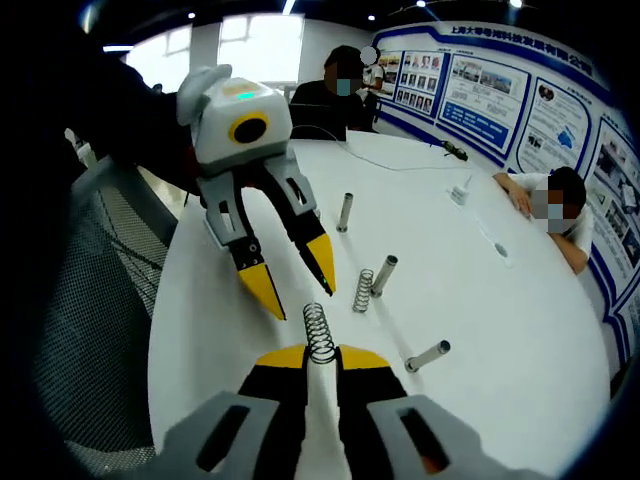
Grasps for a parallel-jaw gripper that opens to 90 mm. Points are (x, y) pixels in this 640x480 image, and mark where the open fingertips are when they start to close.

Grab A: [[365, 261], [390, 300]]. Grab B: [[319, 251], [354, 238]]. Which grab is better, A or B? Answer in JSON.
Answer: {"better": "A", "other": "misses"}

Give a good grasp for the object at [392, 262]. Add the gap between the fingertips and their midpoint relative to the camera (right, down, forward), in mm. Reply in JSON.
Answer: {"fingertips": [[366, 261], [391, 300]], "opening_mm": 53, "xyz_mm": [57, 34, 211]}

